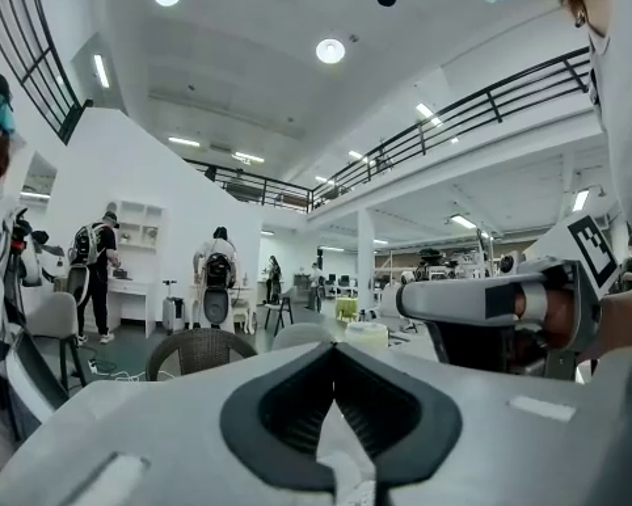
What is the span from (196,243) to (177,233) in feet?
1.071

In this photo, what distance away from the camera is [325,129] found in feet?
18.822

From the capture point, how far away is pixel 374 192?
140.49 inches

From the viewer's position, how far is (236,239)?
3435 mm

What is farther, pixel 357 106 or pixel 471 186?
pixel 357 106

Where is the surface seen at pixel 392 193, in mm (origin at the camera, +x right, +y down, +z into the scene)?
(1333, -1044, 3211)

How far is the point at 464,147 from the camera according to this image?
2008 mm

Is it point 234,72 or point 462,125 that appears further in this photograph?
point 234,72

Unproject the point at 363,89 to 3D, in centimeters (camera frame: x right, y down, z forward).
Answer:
(116.4, -416.9, 405.6)

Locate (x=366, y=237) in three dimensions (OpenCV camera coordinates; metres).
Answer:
(0.970, -0.290, 3.712)

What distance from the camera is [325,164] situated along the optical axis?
7620 millimetres

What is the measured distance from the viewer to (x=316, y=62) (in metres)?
3.487

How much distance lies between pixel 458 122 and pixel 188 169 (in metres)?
4.600

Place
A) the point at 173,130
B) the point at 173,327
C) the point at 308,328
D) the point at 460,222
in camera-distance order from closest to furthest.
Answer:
the point at 308,328
the point at 173,327
the point at 460,222
the point at 173,130

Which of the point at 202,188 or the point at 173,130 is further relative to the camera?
the point at 173,130

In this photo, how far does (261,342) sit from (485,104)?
483.9 centimetres

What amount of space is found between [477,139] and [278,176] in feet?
26.319

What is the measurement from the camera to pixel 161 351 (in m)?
0.788

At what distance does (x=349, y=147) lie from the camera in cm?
648.9

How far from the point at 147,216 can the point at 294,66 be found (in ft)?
14.980

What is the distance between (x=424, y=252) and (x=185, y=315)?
3673 millimetres

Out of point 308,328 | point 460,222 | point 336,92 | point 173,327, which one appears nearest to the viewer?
point 308,328

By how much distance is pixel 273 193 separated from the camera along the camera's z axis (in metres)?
5.481
